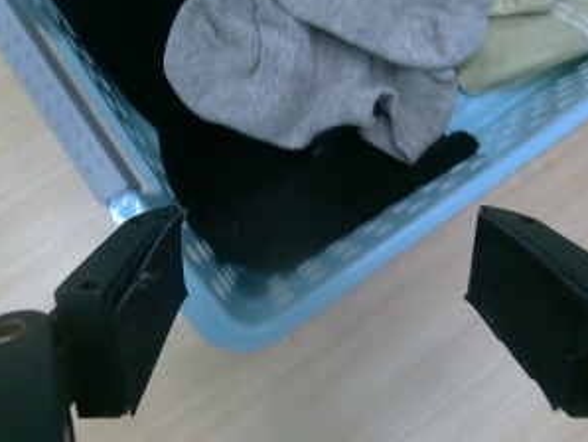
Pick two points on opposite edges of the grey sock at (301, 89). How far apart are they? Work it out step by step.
Physical size ≈ 5.9 cm
Edges: (276, 145), (327, 34)
Size in pixels = √((327 − 276)² + (145 − 34)²) = 122 px
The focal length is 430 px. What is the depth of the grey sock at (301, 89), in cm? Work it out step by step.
Depth = focal length × physical size / size in pixels = 430 × 5.9 / 122 = 20.8 cm
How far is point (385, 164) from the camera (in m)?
0.210
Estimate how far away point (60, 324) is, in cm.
6.4
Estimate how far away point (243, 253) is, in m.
0.188
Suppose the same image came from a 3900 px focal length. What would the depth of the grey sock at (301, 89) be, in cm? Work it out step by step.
Depth = focal length × physical size / size in pixels = 3900 × 5.9 / 122 = 188.6 cm
